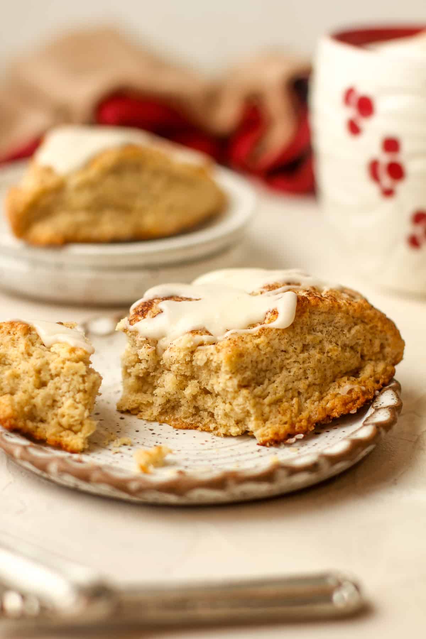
### Estimate the distance from the camera to the scone seen at (254, 353). Round it.
Approximately 40 cm

### How far is the knife handle seen at (244, 601) located from the scone seen at (254, 353)? Round it.
Approximately 9 cm

### Is it more than 80 cm from the camera to the knife handle seen at (244, 601)?
No

### Find the depth of the spot at (159, 531). Round it.
Approximately 36 cm

### What's the camera's distance to the spot at (277, 337)? Round it.
Approximately 40 cm

